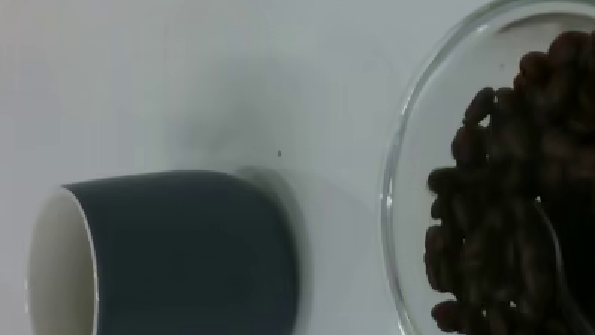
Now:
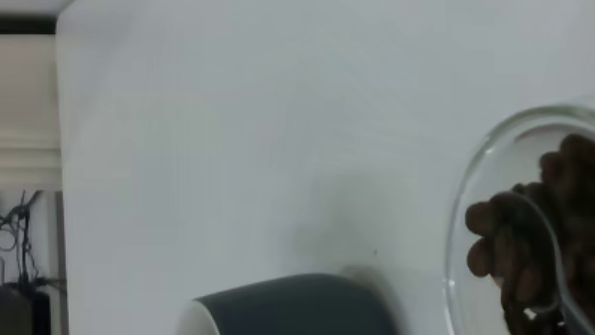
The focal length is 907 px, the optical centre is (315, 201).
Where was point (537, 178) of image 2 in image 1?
[512, 83]
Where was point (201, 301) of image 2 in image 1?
[70, 189]
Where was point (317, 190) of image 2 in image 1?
[217, 76]
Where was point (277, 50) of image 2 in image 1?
out of view
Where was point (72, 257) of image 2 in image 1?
out of view
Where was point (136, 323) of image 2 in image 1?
out of view
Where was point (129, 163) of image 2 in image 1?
out of view
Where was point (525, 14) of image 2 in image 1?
out of view
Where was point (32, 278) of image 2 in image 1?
out of view
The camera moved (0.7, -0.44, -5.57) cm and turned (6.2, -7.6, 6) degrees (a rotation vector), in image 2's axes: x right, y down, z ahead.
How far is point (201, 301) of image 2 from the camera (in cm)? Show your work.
Match in image 1: (70, 189)
Lens distortion: small
Corrected for the turn = (70, 189) rotated by (-6.2, 7.6, -6) degrees = (199, 305)
Parallax in y = 305 - 301 = 4 px, too small to triangulate
Depth by eye: about 40.6 cm
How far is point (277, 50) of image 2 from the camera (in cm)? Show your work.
Match in image 1: out of view, so can't triangulate
Depth by eye: about 52.8 cm
